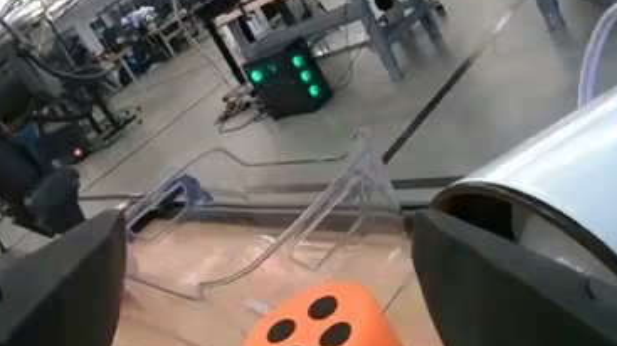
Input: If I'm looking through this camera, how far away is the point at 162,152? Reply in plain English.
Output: In this image, the depth of the point at 162,152 is roughly 4.54 m.
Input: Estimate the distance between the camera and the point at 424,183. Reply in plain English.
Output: From where the picture was taken, the point at 424,183 is about 2.27 m away.
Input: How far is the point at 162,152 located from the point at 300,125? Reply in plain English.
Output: The 3D distance between the point at 162,152 and the point at 300,125 comes to 1.53 m.
